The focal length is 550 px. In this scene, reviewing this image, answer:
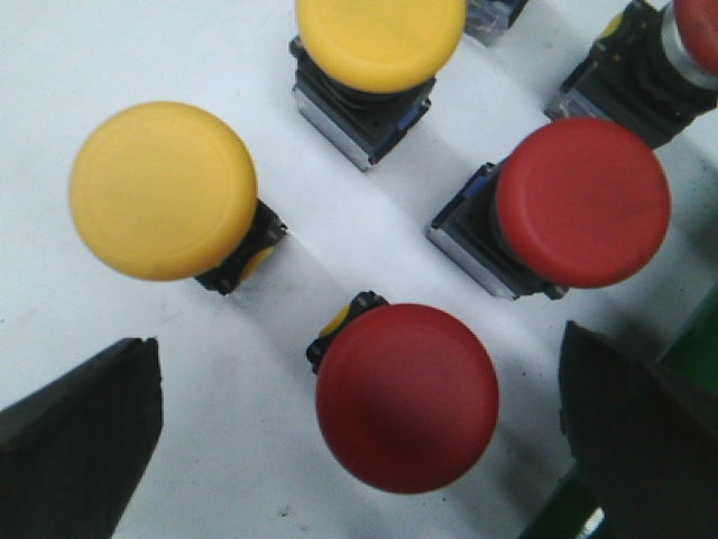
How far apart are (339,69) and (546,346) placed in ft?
0.404

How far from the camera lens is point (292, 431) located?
0.182 m

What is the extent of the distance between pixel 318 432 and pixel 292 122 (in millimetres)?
106

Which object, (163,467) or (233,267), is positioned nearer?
(233,267)

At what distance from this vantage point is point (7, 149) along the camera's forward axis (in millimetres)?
186

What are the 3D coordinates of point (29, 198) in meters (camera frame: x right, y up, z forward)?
(-0.110, 0.015, 0.185)

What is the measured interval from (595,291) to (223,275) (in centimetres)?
12.8

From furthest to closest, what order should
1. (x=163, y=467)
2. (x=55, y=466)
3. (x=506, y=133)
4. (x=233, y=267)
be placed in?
(x=506, y=133), (x=163, y=467), (x=233, y=267), (x=55, y=466)

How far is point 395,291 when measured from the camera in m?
0.189

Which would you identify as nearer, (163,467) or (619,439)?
(619,439)

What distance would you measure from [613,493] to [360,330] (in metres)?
0.053

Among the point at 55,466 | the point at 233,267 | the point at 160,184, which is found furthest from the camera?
the point at 233,267

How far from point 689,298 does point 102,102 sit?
0.215m

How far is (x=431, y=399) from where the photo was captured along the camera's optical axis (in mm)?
113

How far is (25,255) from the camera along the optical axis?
18.3cm

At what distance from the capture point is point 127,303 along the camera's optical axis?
0.183m

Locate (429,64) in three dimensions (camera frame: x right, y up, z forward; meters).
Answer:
(0.015, 0.040, 0.122)

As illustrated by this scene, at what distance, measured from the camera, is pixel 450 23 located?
122mm

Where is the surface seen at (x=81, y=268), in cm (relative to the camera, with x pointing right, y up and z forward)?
(-9.2, -0.8, 18.4)

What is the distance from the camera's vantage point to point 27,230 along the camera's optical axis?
18.4cm

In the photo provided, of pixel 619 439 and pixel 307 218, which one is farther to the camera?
pixel 307 218

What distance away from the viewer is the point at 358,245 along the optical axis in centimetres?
19.0

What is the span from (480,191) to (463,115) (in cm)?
5.2
